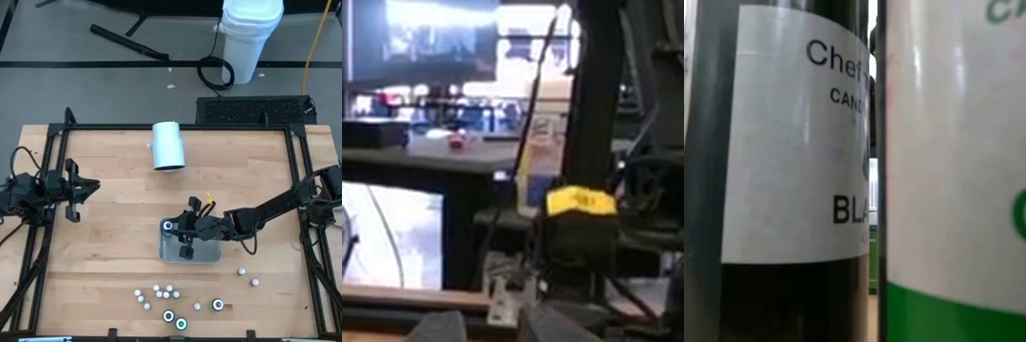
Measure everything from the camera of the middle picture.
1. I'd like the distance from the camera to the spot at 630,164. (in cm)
Seen from the camera, the spot at 630,164 lies at a depth of 49.4 centimetres.
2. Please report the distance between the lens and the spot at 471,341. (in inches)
Along the camera's viewing axis, the spot at 471,341 is 30.8 inches out.
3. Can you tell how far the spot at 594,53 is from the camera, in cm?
The estimated depth of the spot at 594,53 from the camera is 66.2 centimetres.
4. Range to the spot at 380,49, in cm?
The range from the camera to the spot at 380,49 is 137.4 centimetres.
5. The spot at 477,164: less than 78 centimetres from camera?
nope
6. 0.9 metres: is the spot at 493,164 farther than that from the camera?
yep
